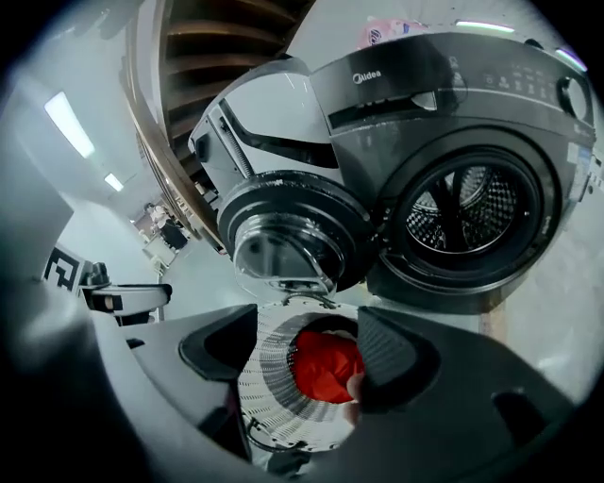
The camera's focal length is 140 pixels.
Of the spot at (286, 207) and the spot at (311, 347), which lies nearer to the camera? The spot at (286, 207)
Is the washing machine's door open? Yes, it's open.
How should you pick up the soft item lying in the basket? Pinch a fold of the fabric gently between your gripper jaws and lift it slowly so it doesn't snag on the basket.
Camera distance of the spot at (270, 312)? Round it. 15 inches
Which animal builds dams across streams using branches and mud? Beavers build dams across streams with branches and mud.
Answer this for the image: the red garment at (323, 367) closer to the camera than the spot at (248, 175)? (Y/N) Y
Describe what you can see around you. A dark Midea front-loading washing machine stands with its round door swung open, showing an empty-looking metal drum. Below it, between my gripper jaws, is a pale woven basket holding red fabric, with fingertips visible beside it. A curved staircase rises behind the machine, and the room has pale walls and bright strip lights.
